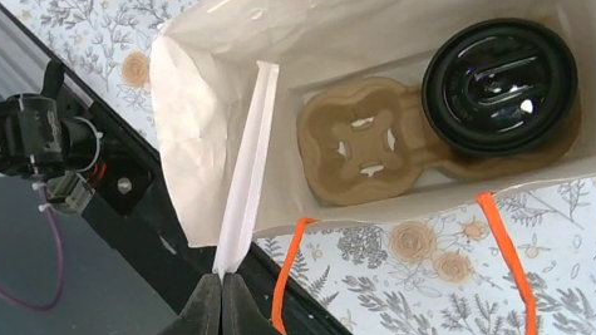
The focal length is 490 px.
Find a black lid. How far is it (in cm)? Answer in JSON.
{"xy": [501, 80], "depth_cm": 30.5}
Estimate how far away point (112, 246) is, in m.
0.612
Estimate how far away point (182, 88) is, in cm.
26.0
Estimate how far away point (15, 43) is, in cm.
65.1
